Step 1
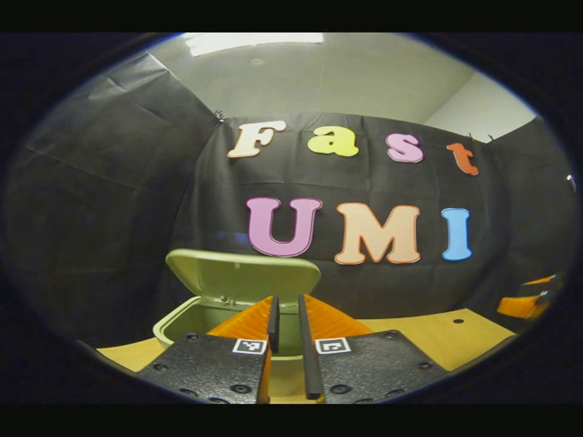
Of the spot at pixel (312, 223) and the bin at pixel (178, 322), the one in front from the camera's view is the bin at pixel (178, 322).
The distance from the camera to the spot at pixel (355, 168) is 0.789 meters.
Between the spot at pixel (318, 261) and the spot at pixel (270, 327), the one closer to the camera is the spot at pixel (270, 327).
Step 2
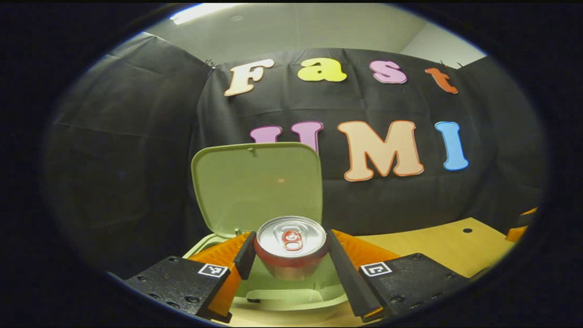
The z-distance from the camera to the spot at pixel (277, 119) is 0.722 meters.
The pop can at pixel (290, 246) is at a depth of 0.116 meters.
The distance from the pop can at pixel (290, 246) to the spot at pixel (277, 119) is 0.678 meters.
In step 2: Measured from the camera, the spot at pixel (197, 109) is 0.831 meters away.
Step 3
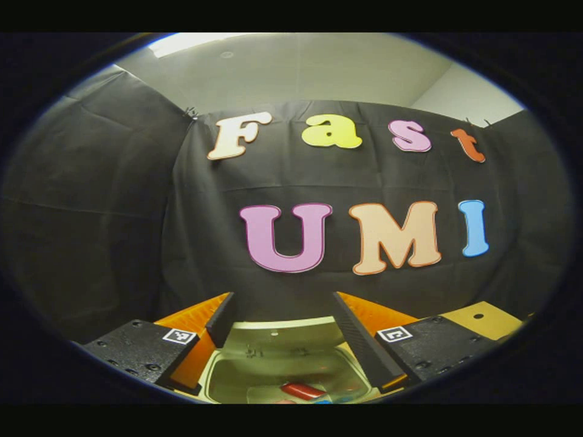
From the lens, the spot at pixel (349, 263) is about 0.624 meters away.
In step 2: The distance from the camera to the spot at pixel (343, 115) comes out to 0.653 meters.
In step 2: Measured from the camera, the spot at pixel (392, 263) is 0.065 meters away.
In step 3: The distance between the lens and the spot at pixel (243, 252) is 0.689 meters.
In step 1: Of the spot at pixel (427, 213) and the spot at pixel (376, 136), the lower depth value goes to the spot at pixel (427, 213).
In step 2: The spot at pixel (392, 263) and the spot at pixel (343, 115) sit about 0.676 meters from each other.
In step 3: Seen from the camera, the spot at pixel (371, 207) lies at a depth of 0.618 meters.
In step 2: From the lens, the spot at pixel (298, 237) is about 0.126 meters away.
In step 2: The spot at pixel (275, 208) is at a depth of 0.254 meters.
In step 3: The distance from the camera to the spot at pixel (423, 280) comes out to 0.582 meters.
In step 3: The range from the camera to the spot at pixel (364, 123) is 0.721 meters.
